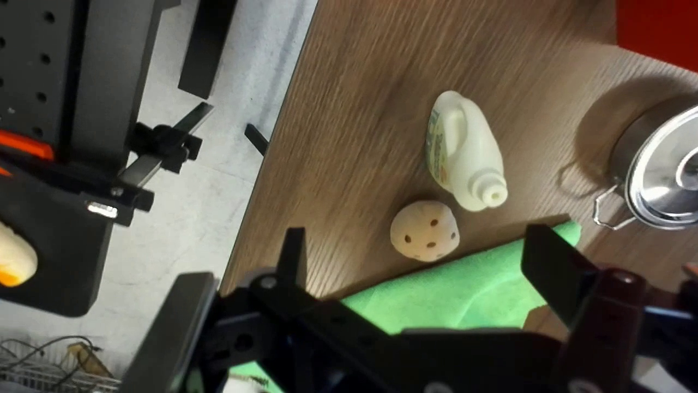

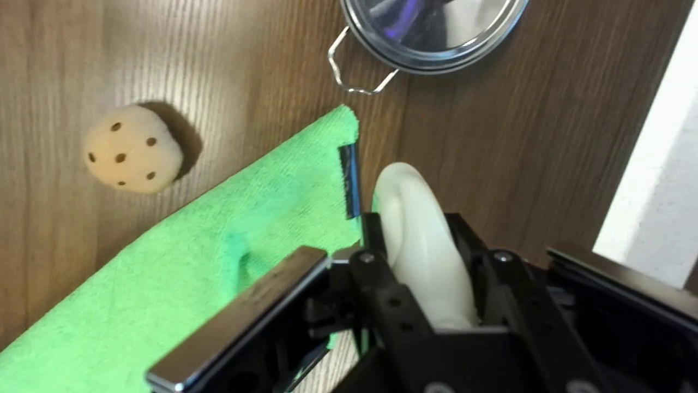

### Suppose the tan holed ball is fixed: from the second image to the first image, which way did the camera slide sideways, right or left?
left

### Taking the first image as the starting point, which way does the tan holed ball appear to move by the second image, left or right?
left

